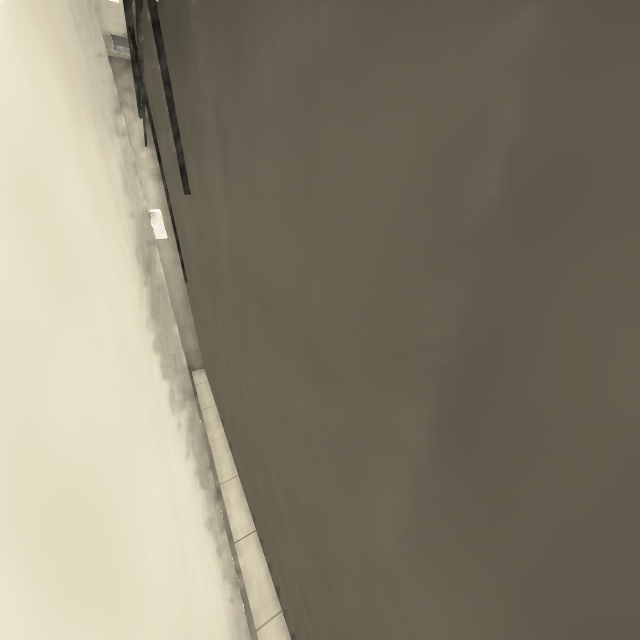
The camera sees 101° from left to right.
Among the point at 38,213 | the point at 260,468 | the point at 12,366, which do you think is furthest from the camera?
the point at 260,468

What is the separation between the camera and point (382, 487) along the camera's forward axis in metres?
0.281

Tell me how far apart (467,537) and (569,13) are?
291mm

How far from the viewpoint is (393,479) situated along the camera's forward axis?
10.23 inches

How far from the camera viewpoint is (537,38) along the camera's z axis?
0.106 m

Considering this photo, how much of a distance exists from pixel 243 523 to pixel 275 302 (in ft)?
6.824

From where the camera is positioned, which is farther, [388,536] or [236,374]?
[236,374]

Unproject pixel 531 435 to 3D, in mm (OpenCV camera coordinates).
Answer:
(113, 62, 140)

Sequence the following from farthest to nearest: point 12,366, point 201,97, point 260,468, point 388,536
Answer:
point 260,468 > point 201,97 > point 388,536 > point 12,366

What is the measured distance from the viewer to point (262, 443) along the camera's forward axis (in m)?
0.861

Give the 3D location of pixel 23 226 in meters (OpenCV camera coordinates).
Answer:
(-0.082, -0.026, 0.073)

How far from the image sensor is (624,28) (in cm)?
8.8

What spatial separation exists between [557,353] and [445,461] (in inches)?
4.63

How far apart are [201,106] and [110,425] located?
747 millimetres

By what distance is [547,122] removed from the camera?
0.109 meters

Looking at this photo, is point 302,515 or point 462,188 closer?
point 462,188

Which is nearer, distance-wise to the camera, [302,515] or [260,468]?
[302,515]

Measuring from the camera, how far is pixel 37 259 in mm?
76

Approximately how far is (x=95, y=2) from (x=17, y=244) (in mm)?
2454

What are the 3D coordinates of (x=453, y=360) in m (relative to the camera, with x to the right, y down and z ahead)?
(0.087, 0.026, 0.172)

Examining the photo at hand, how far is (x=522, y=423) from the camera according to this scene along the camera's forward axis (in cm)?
14.3

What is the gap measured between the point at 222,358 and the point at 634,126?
1408 millimetres

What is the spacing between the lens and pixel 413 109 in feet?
0.519
